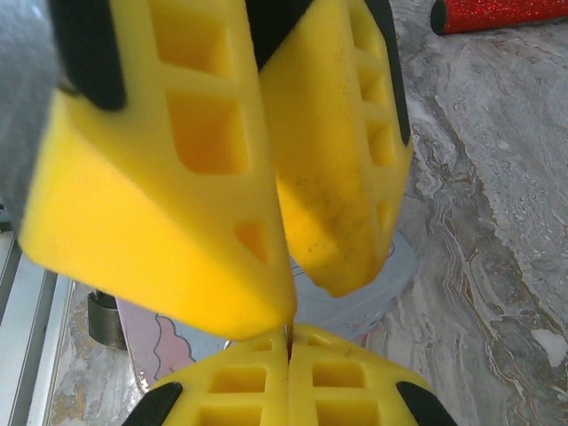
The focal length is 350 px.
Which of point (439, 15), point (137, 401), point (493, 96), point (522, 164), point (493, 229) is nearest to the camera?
point (137, 401)

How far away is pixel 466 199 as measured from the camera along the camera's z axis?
0.899ft

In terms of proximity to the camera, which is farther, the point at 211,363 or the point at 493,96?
the point at 493,96

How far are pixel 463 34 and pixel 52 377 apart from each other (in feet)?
1.762

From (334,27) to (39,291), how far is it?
258 mm

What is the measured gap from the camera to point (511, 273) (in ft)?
0.770

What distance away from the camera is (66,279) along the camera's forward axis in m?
0.239

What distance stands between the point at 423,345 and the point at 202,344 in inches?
5.45

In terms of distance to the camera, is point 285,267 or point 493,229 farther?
point 493,229

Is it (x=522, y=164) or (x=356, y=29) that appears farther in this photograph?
(x=522, y=164)

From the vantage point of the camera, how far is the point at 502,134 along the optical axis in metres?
0.320

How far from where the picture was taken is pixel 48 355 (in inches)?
8.15

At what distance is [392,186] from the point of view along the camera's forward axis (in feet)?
0.245

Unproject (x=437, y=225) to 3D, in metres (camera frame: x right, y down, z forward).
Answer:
(0.115, 0.009, 0.259)

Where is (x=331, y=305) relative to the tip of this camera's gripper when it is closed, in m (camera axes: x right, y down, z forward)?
(0.018, 0.003, 0.052)

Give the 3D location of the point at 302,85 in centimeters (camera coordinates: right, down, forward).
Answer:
(0.4, -2.8, 7.5)

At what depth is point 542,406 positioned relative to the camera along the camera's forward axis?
0.187 m

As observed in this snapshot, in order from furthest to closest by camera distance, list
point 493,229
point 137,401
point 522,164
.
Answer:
point 522,164 > point 493,229 > point 137,401

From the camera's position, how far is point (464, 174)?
0.291 m

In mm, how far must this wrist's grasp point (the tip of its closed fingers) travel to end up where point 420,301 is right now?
159

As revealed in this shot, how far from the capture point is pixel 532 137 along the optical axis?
0.317 metres

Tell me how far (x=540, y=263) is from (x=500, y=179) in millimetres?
78

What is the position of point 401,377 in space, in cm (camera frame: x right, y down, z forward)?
(2.2, 3.1, 6.5)

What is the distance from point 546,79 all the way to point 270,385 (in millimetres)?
456

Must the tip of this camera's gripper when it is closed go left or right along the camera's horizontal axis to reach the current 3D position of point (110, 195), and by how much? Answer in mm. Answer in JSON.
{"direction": "left", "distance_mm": 20}

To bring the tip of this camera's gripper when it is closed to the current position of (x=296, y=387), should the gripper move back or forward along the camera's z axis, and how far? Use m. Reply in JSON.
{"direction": "back", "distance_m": 0.031}

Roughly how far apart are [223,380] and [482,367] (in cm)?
18.9
